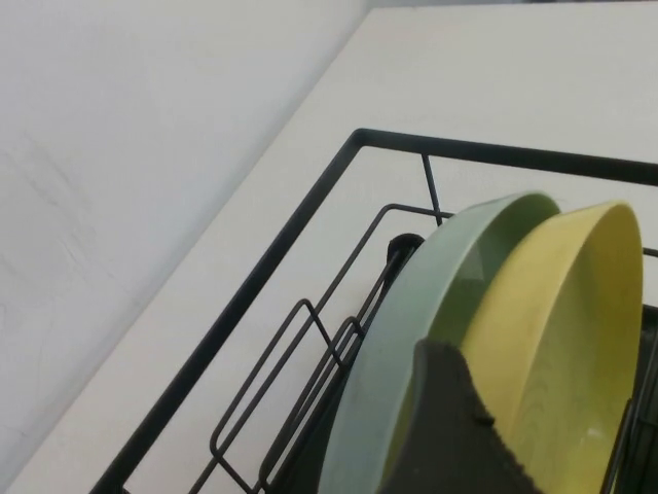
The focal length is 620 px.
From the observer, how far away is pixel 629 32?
0.510 metres

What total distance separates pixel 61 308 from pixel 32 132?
4.87 inches

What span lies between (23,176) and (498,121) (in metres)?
0.349

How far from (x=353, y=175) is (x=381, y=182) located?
31 mm

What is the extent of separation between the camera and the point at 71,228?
0.442m

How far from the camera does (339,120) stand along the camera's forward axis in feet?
1.905

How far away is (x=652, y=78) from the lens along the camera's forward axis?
0.465 metres

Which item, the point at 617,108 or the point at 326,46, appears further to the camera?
the point at 326,46

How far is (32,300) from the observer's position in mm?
426

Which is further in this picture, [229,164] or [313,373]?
[229,164]

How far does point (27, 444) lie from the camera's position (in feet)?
1.448

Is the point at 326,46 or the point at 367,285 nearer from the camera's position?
the point at 367,285

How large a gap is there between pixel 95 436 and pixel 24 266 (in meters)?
0.127

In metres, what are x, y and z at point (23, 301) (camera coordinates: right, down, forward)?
(-0.200, 0.031, 0.420)

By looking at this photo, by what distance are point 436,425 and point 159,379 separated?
1.285 ft

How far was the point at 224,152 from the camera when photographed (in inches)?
21.95

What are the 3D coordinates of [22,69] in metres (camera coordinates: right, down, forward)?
(-0.188, -0.117, 0.394)

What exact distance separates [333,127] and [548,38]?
201 mm

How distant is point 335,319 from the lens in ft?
1.402

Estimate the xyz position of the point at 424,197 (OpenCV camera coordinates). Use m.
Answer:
(0.078, -0.044, 0.475)

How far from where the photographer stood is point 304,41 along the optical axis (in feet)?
2.049
